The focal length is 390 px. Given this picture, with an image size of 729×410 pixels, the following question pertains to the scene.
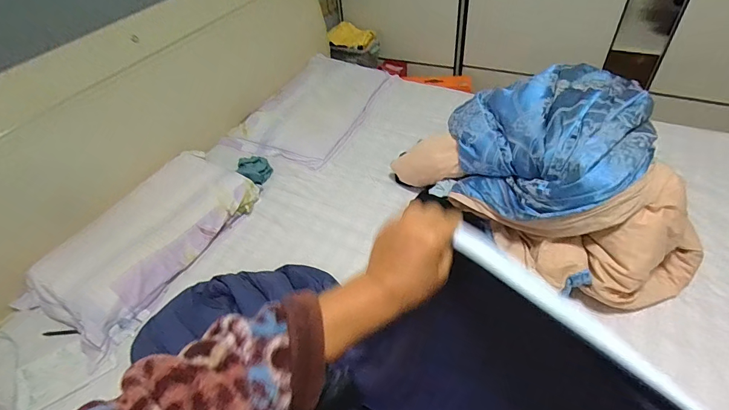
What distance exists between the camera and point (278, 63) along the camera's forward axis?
2029 mm

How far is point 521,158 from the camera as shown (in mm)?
1056

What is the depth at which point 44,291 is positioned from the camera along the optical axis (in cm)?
114.3

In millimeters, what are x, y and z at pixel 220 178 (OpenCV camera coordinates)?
(-503, -94, 1364)

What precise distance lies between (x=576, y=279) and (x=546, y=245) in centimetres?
11.1

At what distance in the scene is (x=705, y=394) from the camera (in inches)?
33.97

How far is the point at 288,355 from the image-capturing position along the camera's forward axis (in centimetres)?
30.7

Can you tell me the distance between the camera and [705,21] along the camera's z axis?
1.679 meters

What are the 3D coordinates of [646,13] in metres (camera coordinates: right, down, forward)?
(1.567, -1.063, 2.171)

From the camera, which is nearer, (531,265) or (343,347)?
(343,347)

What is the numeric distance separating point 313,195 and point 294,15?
1062 millimetres

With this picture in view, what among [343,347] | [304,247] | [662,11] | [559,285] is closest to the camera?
[343,347]

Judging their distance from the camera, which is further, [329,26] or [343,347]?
[329,26]

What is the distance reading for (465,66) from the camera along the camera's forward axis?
240.4 cm

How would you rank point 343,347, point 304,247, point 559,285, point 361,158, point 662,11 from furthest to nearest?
point 662,11 → point 361,158 → point 304,247 → point 559,285 → point 343,347

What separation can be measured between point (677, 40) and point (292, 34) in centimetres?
183.4

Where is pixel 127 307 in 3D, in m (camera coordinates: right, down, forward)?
(-0.692, 0.299, 1.140)

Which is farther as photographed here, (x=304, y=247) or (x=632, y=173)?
(x=304, y=247)

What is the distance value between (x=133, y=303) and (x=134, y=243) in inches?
7.17

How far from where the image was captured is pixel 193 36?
1472 mm

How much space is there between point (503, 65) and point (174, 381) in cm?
242.7

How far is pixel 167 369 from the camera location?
0.922 ft

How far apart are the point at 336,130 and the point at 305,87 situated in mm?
314
